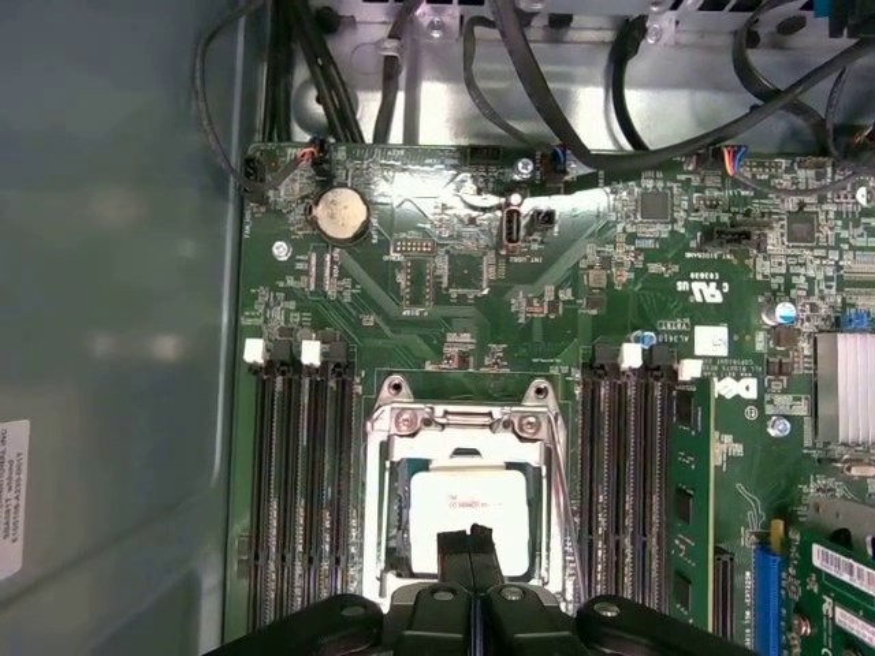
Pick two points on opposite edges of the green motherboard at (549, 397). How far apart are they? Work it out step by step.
Actual size ~ 22.5 cm
Edge pixels: (236, 389), (817, 405)
Apparent size = sqrt((817 - 236)**2 + (405 - 389)**2) = 581 px
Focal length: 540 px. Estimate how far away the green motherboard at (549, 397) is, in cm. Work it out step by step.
Depth = focal length * actual size / apparent size = 540 * 22.5 / 581 = 20.9 cm
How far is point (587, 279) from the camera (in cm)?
21.2
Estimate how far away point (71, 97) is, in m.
0.12
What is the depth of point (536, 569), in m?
0.20
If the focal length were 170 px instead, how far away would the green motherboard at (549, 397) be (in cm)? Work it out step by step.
Depth = focal length * actual size / apparent size = 170 * 22.5 / 581 = 6.6 cm
